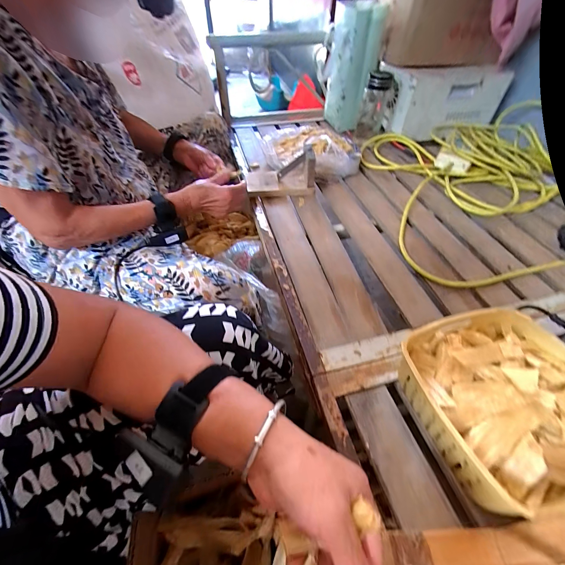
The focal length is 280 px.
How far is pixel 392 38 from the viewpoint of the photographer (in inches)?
30.43

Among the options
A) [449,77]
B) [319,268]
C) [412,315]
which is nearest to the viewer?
[412,315]

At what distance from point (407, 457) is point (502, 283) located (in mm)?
358

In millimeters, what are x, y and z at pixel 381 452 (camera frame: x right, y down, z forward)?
(111, 191, 313)

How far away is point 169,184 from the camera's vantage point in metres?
0.664

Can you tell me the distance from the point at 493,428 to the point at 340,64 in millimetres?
943

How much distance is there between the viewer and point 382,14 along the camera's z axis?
71.5cm

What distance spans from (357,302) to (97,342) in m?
0.367

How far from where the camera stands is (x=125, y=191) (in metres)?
0.523

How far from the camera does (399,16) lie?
0.709 metres

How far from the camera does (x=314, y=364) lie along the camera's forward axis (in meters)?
0.386

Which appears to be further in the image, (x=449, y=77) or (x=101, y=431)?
(x=449, y=77)

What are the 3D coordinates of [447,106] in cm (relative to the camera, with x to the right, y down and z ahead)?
(46.3, -49.3, 77.9)

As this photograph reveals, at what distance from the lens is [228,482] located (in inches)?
16.79

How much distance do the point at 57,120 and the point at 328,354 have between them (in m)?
0.503

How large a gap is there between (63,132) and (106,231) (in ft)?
0.478

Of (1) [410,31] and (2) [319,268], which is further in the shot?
(1) [410,31]

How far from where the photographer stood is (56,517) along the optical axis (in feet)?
0.883

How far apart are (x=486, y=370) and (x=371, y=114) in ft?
2.423

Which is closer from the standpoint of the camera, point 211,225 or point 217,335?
point 217,335

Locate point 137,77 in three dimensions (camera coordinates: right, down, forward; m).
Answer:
(-0.340, -0.481, 0.651)

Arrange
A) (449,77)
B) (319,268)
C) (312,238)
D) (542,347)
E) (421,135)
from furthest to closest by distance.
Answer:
(421,135) → (449,77) → (312,238) → (319,268) → (542,347)

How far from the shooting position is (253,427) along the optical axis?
21.7 centimetres
